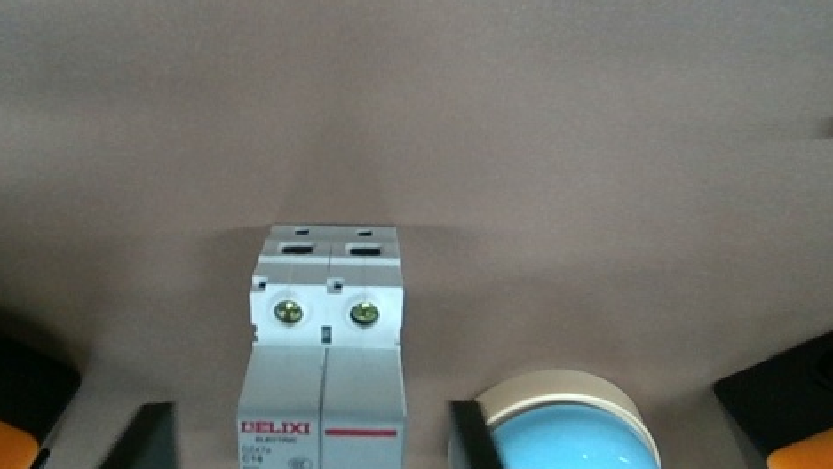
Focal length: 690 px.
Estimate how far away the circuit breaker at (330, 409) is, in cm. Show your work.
Actual size ≈ 3.6 cm
Edges: (238, 409), (405, 409)
Apparent size = 405 - 238 = 167 px
Depth = focal length × actual size / apparent size = 690 × 3.6 / 167 = 14.9 cm
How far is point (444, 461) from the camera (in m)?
0.226
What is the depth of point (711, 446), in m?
0.221
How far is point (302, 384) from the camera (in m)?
0.153
